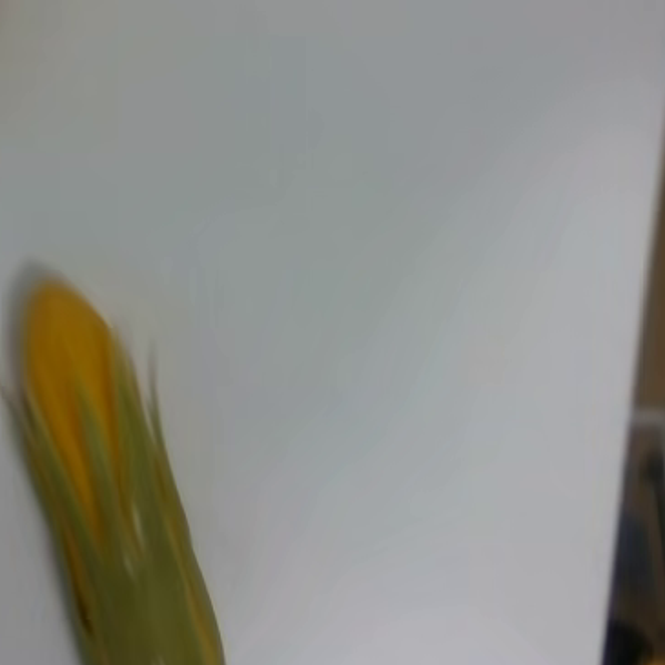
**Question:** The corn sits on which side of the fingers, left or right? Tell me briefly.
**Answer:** Left, I think.

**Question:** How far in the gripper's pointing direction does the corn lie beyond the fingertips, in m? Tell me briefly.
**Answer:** 0.229 meters from the fingertips.

